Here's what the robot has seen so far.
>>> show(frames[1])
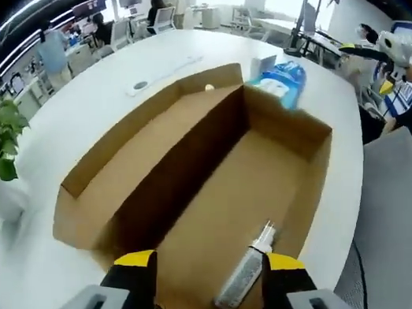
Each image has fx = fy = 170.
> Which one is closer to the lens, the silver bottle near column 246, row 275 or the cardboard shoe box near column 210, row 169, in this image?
the silver bottle
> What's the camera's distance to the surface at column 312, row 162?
0.228m
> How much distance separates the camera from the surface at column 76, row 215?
0.153m
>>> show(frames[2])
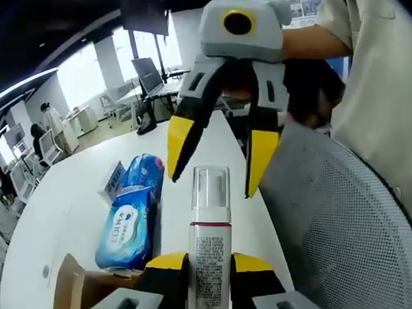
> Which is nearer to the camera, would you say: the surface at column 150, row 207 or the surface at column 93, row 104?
the surface at column 150, row 207
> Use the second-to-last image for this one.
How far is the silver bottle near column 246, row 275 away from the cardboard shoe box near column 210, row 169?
0.158m
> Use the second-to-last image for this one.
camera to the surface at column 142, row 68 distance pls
0.495m
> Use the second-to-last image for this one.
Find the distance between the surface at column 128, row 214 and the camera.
0.142m
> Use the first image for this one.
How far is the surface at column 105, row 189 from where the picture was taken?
0.176m
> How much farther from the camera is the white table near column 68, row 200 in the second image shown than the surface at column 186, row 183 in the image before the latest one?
0.212m
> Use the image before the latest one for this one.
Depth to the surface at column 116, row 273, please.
0.065m
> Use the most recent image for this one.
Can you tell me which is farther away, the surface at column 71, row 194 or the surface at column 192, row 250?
the surface at column 71, row 194
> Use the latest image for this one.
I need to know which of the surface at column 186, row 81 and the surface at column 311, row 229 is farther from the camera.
the surface at column 311, row 229
